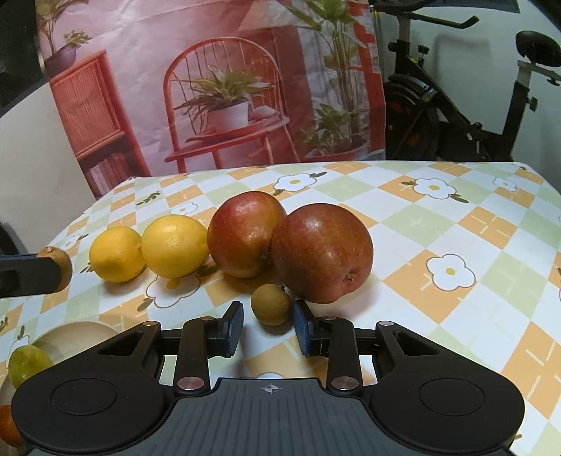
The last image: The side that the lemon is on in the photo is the left.
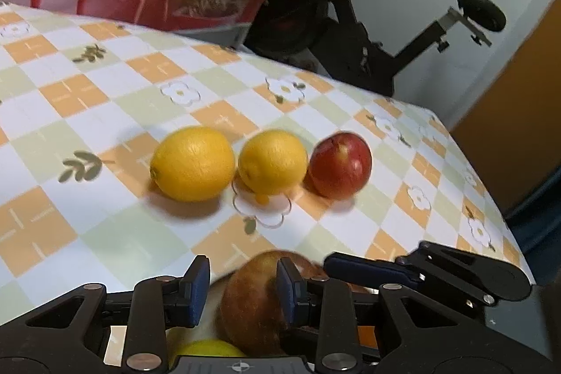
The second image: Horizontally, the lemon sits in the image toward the left.
